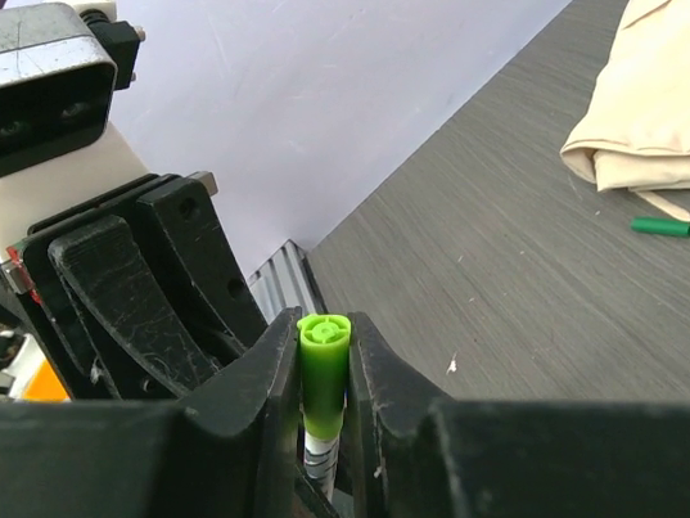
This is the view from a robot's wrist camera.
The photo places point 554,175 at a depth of 51 cm.
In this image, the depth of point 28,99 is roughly 13 cm.
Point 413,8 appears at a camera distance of 66 cm.
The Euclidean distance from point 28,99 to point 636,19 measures 57 cm.
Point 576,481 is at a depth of 3 cm.
